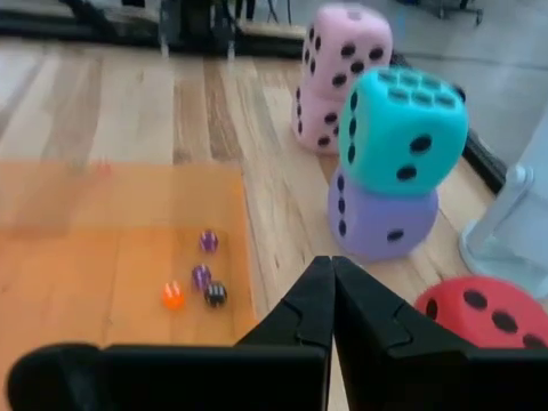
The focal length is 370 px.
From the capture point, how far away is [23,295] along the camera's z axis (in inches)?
11.55

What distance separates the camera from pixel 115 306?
0.295 meters

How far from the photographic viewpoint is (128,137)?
0.452 metres

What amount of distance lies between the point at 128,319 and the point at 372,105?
0.801 ft

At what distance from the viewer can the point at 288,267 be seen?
1.131 ft

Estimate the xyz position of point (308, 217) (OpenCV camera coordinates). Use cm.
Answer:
(3.8, 1.3, 39.6)

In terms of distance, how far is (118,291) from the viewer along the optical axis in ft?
1.000

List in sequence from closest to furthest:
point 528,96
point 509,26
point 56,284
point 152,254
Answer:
1. point 56,284
2. point 152,254
3. point 528,96
4. point 509,26

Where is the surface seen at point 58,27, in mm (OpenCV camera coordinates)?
(-334, -276, 597)

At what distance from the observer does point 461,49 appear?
3615 millimetres

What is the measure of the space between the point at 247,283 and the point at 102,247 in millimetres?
131

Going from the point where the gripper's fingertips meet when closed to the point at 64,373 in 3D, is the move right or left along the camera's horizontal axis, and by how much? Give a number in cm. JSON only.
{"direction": "left", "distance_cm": 3.7}

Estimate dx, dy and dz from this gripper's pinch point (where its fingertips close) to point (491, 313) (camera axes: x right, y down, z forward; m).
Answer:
(0.127, 0.053, 0.129)

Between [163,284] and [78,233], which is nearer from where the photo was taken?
[163,284]

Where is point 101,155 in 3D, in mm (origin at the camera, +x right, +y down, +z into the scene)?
(-190, -55, 422)

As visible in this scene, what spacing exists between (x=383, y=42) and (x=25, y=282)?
15.48 inches

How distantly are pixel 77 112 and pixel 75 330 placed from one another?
301 mm

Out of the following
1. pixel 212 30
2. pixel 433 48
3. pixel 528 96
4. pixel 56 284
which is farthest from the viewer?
pixel 433 48

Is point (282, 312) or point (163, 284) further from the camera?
point (163, 284)

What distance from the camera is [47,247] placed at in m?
0.328

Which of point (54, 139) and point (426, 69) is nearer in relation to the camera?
point (54, 139)

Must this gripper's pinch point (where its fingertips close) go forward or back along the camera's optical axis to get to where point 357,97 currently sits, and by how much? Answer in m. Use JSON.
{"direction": "forward", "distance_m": 0.185}

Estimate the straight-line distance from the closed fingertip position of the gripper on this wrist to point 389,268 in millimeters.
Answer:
272

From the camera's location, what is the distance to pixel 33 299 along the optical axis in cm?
29.1

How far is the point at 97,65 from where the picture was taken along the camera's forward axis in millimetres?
567

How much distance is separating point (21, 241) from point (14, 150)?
0.135 meters

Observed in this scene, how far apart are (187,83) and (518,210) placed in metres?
0.464
